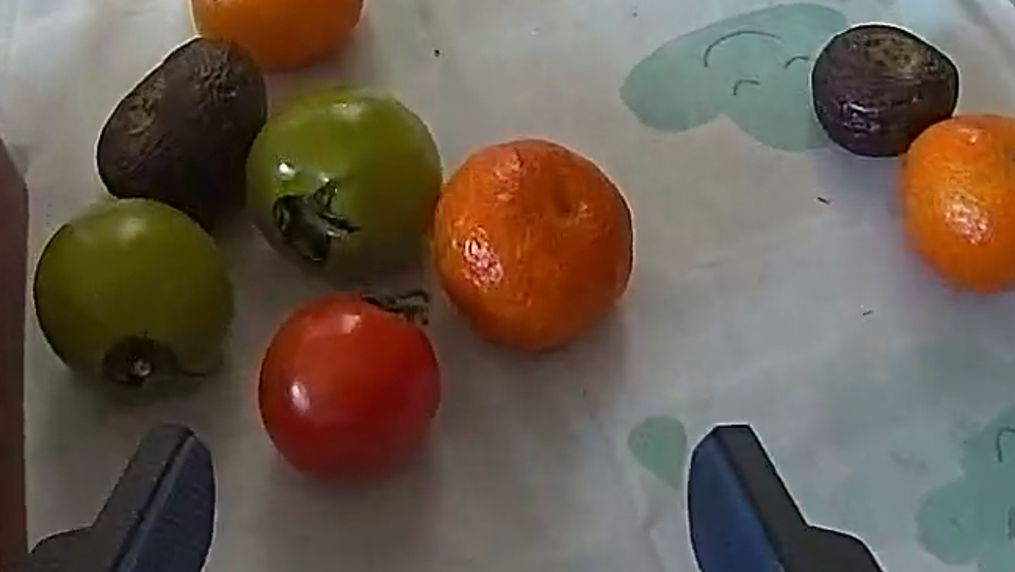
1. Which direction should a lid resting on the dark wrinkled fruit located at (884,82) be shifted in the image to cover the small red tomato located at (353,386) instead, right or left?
Left.
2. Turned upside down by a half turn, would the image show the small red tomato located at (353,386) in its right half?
Yes.
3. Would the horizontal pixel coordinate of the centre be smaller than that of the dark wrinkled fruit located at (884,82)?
Yes.
